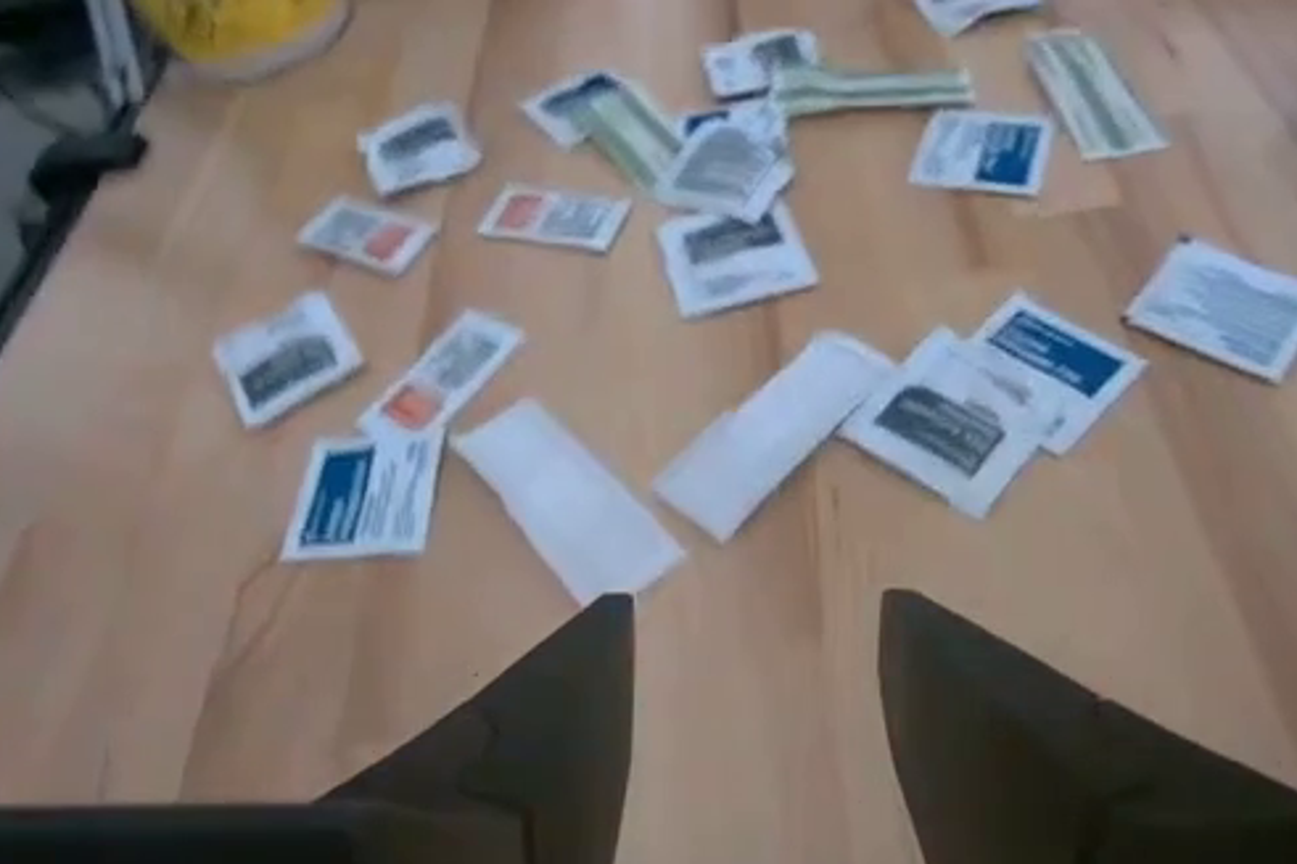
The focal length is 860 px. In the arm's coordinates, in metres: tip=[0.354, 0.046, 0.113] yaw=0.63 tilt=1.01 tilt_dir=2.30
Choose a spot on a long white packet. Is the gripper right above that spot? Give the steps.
Long white packet: pixel (756, 445)
Spot straight below the gripper: (805, 859)
Error right in the picture ≈ -0.005 m
Error up in the picture ≈ 0.124 m
Picture right, in the arm's axes = (cos(yaw), sin(yaw)) = (cos(0.63), sin(0.63)) = (0.808, 0.589)
Picture up, in the arm's axes = (-sin(yaw), cos(yaw)) = (-0.589, 0.808)
Move = error right * picture right + error up * picture up = -0.005 * (0.808, 0.589) + 0.124 * (-0.589, 0.808) = (-0.077, 0.097) m
Goal = tip + move = (0.354, 0.046) + (-0.077, 0.097) = (0.277, 0.143) m
Length of the move = sqrt((-0.077)^2 + 0.097^2) = 0.124 m
Lined up (within 0.02 m)? 0.124 >= 0.02, so no
